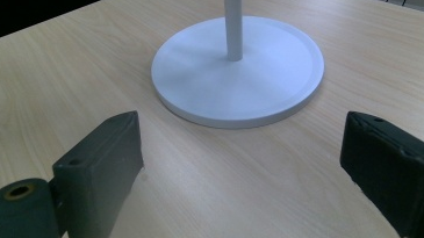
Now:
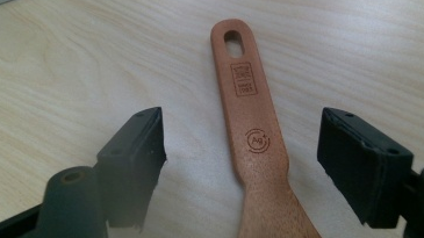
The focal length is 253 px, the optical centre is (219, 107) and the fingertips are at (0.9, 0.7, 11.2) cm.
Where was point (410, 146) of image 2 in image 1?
out of view
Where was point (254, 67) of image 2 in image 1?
out of view
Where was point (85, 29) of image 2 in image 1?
[324, 161]
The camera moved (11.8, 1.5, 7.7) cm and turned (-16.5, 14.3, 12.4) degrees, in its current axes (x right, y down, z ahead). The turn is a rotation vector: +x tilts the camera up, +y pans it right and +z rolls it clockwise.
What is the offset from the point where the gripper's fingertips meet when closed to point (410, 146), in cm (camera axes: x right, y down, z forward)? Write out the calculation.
Same point in image 1: out of view, so can't triangulate
Depth by eye ≈ 12.2 cm
Right of the camera = (x - centre x) × depth / focal length = (410 - 219) × 12.2 / 253 = 9.2 cm
Down from the camera = (y - centre y) × depth / focal length = (146 - 107) × 12.2 / 253 = 1.9 cm
Offset = (right, down, depth) - fingertips = (9.2, 1.9, 12.2) - (0.9, 0.7, 11.2) = (8.3, 1.2, 1.0) cm
Between the fingers? no
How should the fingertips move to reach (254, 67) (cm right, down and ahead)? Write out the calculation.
Same point in image 1: out of view, so can't triangulate
Depth by eye ≈ 13.2 cm
Right of the camera = (x - centre x) × depth / focal length = (254 - 219) × 13.2 / 253 = 1.8 cm
Down from the camera = (y - centre y) × depth / focal length = (67 - 107) × 13.2 / 253 = -2.1 cm
Offset = (right, down, depth) - fingertips = (1.8, -2.1, 13.2) - (0.9, 0.7, 11.2) = (0.9, -2.8, 2.0) cm
Between the fingers? no
